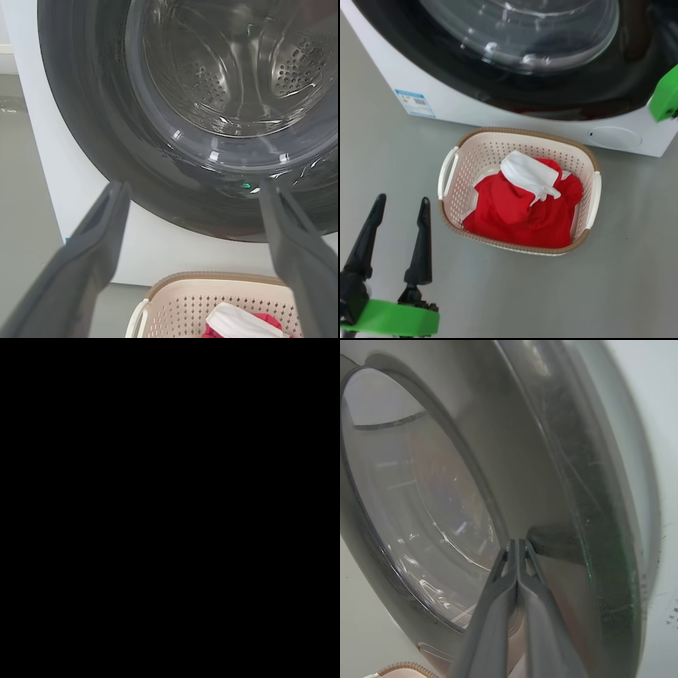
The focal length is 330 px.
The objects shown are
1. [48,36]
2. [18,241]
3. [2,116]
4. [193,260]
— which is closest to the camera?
[48,36]

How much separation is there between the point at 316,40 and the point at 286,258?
396 mm

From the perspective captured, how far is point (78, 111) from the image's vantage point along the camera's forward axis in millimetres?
423

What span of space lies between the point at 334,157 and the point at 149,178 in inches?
9.84

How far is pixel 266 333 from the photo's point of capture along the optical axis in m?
0.416

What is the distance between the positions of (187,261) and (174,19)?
39.8 centimetres

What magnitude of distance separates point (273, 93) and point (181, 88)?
0.426ft

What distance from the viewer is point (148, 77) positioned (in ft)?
1.490

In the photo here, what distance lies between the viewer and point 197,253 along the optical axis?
0.571 meters

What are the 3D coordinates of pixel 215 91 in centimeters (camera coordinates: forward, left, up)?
(46.3, -6.7, 11.1)

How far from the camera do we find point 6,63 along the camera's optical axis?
148.9 centimetres

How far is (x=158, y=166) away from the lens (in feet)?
1.512

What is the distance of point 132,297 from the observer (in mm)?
659

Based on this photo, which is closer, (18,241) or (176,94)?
(176,94)

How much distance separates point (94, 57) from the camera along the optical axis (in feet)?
1.313

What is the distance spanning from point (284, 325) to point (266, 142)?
30.5 cm

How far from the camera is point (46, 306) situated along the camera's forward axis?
0.068 m

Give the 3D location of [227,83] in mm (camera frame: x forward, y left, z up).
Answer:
(453, -84, 120)

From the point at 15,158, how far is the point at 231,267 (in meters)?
0.865

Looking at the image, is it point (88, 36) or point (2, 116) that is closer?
point (88, 36)

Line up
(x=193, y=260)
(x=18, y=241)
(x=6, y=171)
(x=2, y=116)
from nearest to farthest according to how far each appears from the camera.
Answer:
(x=193, y=260) < (x=18, y=241) < (x=6, y=171) < (x=2, y=116)

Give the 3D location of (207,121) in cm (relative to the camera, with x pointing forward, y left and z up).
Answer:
(48.3, -5.9, 7.0)

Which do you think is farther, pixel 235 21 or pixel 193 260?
pixel 193 260
